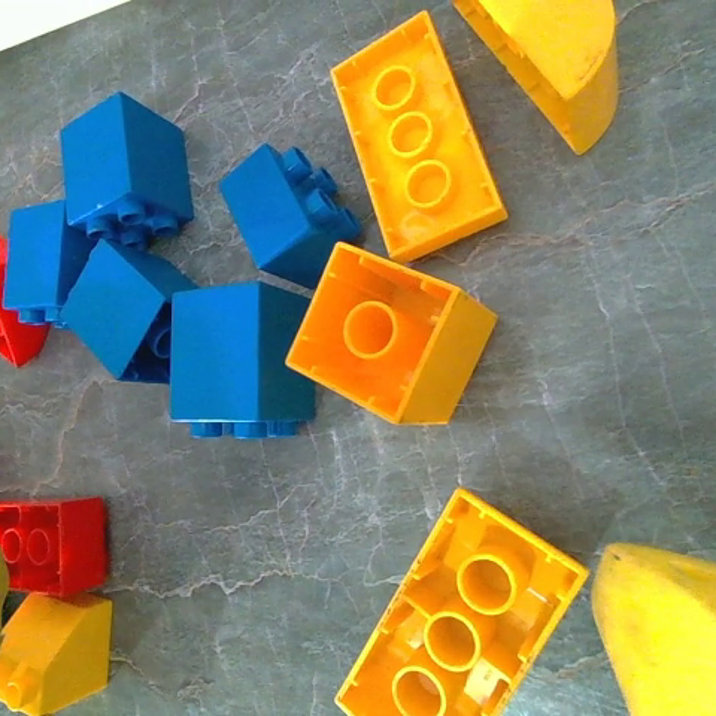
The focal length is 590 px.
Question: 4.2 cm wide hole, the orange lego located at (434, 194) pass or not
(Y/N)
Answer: Y

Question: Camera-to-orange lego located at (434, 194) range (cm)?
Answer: 16 cm

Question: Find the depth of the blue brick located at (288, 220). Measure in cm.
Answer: 16 cm

